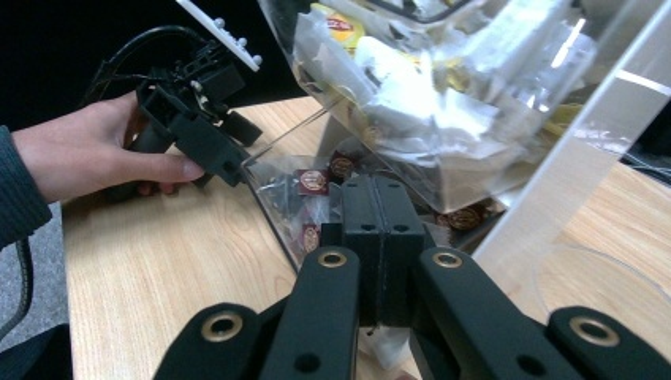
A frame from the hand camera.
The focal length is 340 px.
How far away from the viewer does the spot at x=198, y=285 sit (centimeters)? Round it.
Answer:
~24 cm.
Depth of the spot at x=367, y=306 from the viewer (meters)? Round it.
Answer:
~0.09 m.
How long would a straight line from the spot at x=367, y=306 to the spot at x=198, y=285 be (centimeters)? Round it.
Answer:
~19 cm.
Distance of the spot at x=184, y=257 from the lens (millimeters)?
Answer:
~257 mm.
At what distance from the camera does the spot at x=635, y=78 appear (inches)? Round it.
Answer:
~5 in.
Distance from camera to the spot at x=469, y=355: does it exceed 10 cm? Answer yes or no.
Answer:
No.
